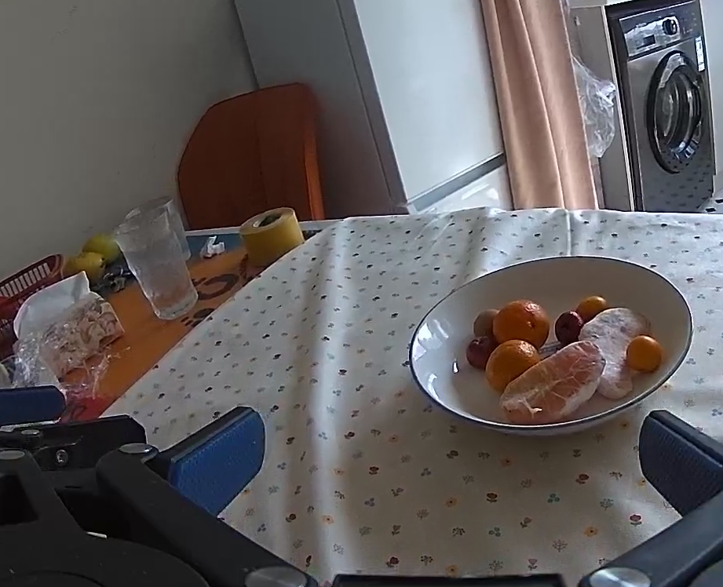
Find the depth of the spot at (169,14). Report lengths in millimeters.
Answer: Around 1358 millimetres.
How much distance lies between the spot at (543,485) and the spot at (264,329), point to point in millimeters?
Answer: 356 millimetres or so.
Which of the spot at (210,373) and the spot at (324,475) is at the greater distance from the camera?
Answer: The more distant is the spot at (210,373).
Which is at less depth: the spot at (543,485) or the spot at (264,329)?
Answer: The spot at (543,485) is nearer the lens.
